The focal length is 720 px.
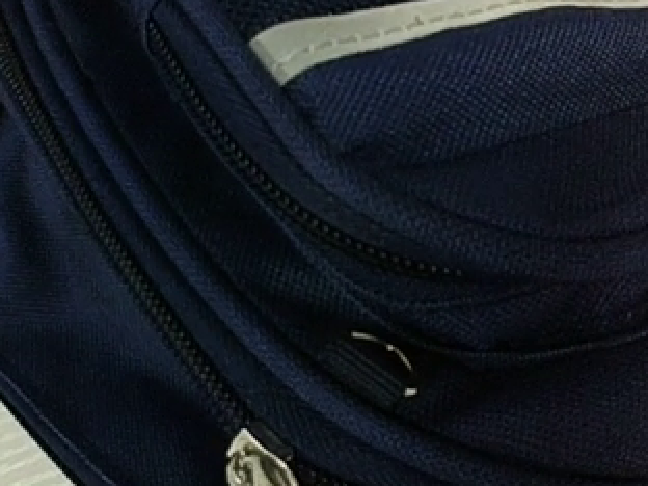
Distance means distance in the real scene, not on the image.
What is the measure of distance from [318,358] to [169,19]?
0.064 metres

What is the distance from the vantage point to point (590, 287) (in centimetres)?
11.9

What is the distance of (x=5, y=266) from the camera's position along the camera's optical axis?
13.9 cm

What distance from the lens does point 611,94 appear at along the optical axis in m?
0.125

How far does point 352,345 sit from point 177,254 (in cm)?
3.2

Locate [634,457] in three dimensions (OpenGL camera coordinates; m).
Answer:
(0.056, -0.038, -0.116)

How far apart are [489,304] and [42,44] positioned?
0.309 ft

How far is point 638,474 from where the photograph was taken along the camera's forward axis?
115mm

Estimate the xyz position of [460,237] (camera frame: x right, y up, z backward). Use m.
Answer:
(0.022, 0.001, -0.115)

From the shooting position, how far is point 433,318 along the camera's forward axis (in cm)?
12.0

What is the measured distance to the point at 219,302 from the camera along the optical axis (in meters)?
0.114

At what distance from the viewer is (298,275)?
11.8cm

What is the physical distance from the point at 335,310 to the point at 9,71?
0.076m

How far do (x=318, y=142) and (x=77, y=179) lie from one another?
0.042 meters

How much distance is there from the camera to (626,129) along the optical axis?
124 millimetres

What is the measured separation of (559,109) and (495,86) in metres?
0.014

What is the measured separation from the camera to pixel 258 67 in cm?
11.6

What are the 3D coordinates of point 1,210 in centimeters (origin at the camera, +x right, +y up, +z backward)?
(-7.0, 0.7, -14.5)
